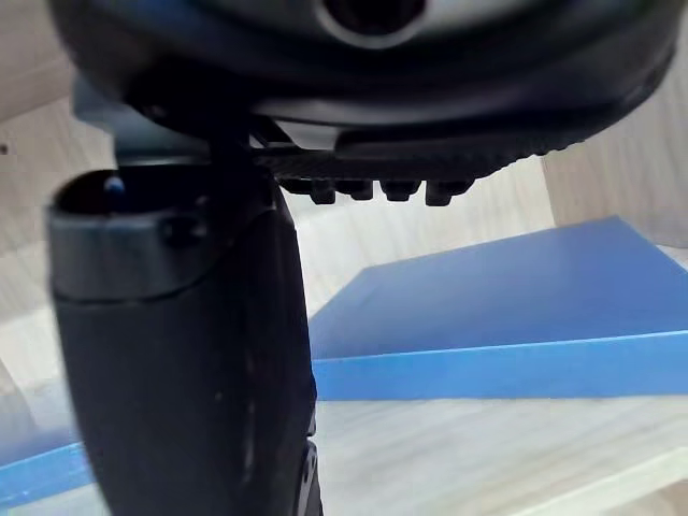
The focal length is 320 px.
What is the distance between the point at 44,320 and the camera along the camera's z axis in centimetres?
40.7

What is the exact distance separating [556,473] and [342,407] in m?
0.12

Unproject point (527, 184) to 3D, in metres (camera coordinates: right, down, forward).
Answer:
(0.222, -0.101, 0.402)

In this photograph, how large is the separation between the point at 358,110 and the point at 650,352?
0.20m

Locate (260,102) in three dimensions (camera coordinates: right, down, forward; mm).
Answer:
(-14, -25, 49)

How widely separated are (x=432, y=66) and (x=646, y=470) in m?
0.18

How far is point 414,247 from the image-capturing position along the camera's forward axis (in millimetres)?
412

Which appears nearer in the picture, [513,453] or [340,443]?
[513,453]

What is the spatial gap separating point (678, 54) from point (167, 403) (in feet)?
1.09

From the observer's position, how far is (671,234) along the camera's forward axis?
0.25 meters

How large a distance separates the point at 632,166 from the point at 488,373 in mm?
236

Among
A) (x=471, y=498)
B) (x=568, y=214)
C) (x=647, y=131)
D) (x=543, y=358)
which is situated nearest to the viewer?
(x=471, y=498)

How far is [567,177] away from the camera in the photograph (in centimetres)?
35.8

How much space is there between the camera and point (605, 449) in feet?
0.47

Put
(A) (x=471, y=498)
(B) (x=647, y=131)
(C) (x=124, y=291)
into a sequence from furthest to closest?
(B) (x=647, y=131), (A) (x=471, y=498), (C) (x=124, y=291)

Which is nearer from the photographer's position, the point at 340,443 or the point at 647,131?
the point at 340,443

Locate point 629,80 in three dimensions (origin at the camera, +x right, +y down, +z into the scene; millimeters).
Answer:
(42, -28, 47)

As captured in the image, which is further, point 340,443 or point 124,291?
point 340,443

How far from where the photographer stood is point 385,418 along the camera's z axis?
19.7 centimetres

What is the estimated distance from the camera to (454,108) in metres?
0.05

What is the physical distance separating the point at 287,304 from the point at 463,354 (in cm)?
16.2

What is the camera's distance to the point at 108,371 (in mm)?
41

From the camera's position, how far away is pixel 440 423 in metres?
0.18
